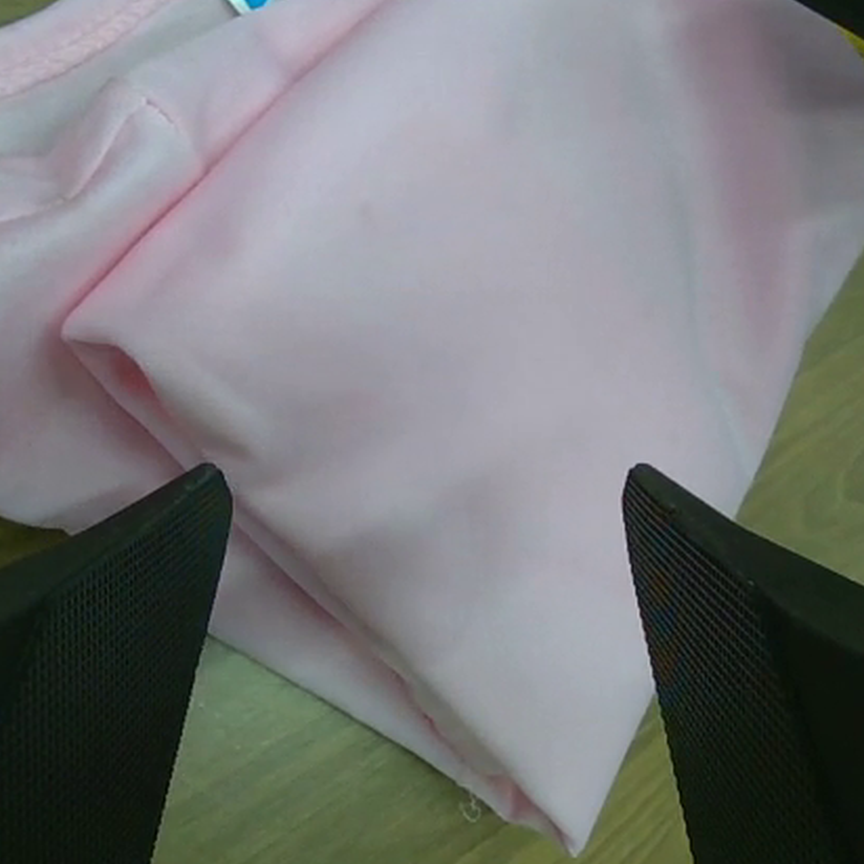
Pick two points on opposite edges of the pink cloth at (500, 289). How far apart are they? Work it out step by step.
Real size ≈ 22.3 cm
Opposite edges: (39, 14), (765, 447)
Apparent size = √((765 - 39)² + (447 - 14)²) = 845 px
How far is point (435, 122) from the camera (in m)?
0.198
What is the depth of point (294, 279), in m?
0.169
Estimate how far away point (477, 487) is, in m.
0.194
